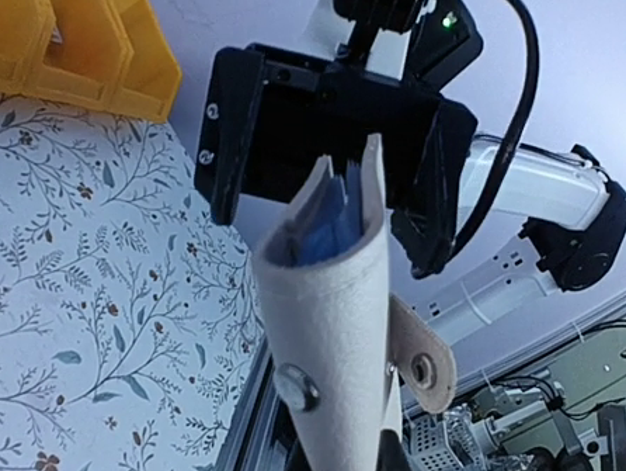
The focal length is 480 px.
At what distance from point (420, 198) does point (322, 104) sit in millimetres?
60

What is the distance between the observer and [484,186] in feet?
1.123

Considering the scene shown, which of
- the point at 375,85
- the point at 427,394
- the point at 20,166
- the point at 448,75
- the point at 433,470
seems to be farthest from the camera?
the point at 433,470

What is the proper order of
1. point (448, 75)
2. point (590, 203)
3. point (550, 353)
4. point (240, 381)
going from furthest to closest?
point (550, 353)
point (240, 381)
point (590, 203)
point (448, 75)

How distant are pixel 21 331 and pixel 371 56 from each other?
27.9 cm

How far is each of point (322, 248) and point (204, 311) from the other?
460 millimetres

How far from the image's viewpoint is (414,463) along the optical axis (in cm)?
84.4

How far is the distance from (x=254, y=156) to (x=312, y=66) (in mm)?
49

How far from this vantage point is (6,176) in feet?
1.054

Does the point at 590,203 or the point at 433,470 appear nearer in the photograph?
the point at 590,203

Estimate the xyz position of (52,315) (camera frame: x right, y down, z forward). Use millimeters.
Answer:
(-188, 59, 310)

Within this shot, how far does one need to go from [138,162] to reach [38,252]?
22.1 cm

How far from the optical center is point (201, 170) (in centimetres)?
20.0

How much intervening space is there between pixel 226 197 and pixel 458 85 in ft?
1.920

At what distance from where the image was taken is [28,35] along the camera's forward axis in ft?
1.033

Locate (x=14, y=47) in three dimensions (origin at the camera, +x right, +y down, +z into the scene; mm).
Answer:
(-246, -147, 318)

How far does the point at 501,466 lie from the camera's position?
2.535ft

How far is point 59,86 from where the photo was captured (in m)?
0.375

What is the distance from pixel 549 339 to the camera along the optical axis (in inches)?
29.68

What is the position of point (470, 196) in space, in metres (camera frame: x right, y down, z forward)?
(0.118, -0.029, 0.344)

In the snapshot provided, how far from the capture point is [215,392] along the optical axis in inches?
17.50

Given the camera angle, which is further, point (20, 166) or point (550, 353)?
point (550, 353)

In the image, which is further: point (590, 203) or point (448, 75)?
point (590, 203)
